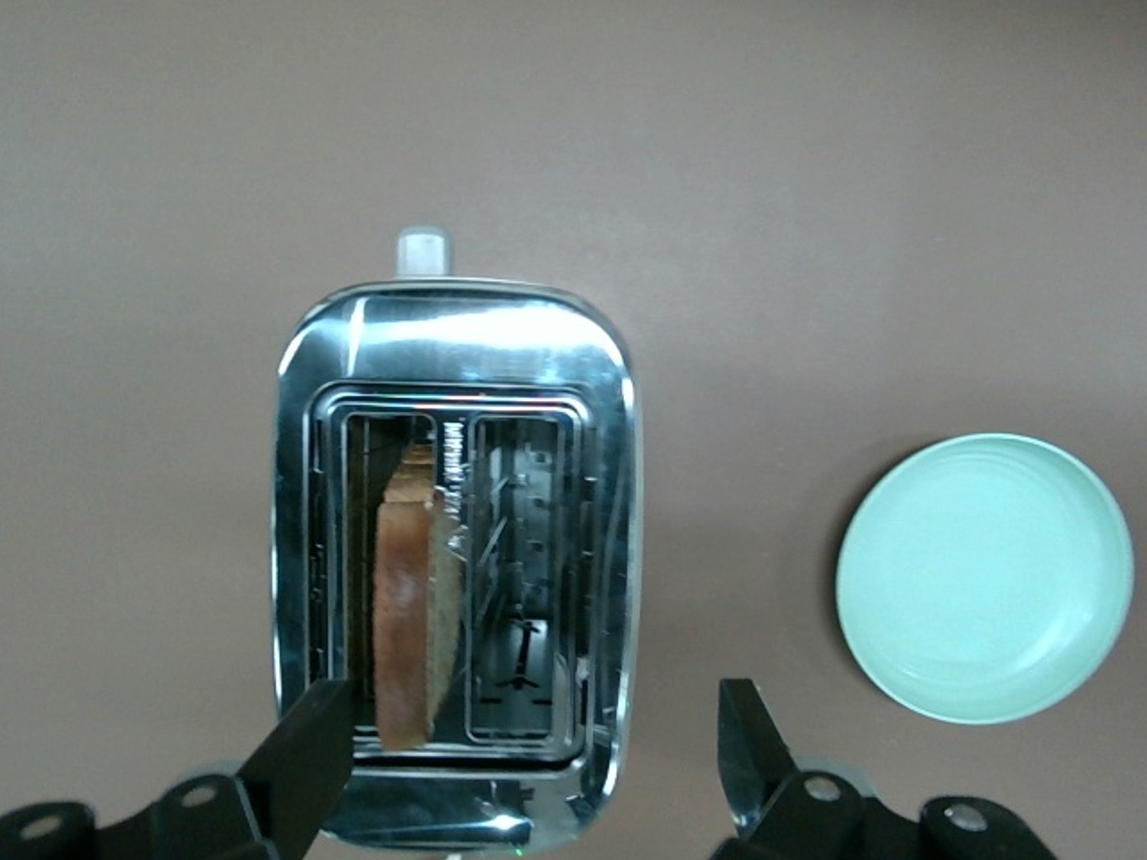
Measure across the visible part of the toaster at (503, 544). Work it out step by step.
True size ≈ 15.3 cm
Opposite edges: (271, 544), (640, 544)
Apparent size = 640 − 271 = 369 px
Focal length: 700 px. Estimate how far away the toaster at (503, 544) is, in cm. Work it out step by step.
Depth = focal length × true size / apparent size = 700 × 15.3 / 369 = 29.0 cm
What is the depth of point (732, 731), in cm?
13.7
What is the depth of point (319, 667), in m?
0.290
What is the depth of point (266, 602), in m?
0.471
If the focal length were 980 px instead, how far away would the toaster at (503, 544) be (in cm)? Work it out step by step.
Depth = focal length × true size / apparent size = 980 × 15.3 / 369 = 40.6 cm
